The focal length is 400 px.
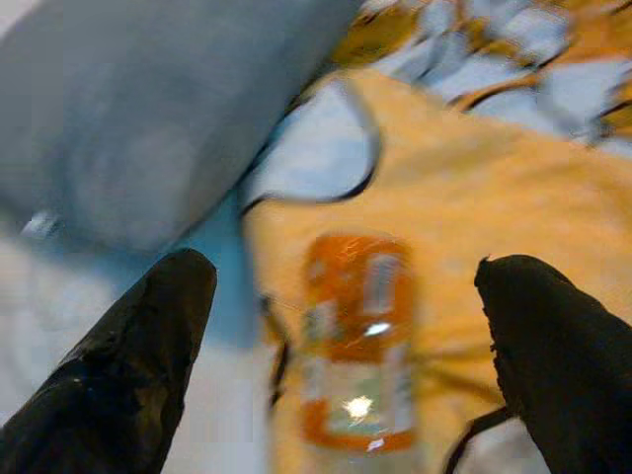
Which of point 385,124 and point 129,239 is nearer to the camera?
point 129,239

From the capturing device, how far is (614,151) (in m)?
0.307

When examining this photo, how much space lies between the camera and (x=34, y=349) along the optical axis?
28.6cm

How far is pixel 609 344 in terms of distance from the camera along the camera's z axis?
0.064 metres

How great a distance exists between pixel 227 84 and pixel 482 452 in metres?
0.245

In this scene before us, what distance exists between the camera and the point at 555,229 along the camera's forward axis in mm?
235

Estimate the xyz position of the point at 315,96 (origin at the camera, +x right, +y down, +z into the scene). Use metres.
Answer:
(-0.001, -0.107, 0.311)

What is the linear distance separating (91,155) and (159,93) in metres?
0.050

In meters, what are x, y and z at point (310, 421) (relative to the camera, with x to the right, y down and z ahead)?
(-0.003, 0.093, 0.201)

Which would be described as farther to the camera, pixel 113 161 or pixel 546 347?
pixel 113 161

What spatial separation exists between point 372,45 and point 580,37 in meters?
0.213

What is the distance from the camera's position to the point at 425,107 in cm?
31.3

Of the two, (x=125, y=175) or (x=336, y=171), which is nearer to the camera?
(x=125, y=175)

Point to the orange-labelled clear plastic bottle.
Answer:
(357, 341)

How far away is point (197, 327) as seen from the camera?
0.292 ft

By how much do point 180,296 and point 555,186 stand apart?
0.257 meters

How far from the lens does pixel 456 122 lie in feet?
1.002

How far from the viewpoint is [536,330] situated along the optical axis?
7.7 centimetres
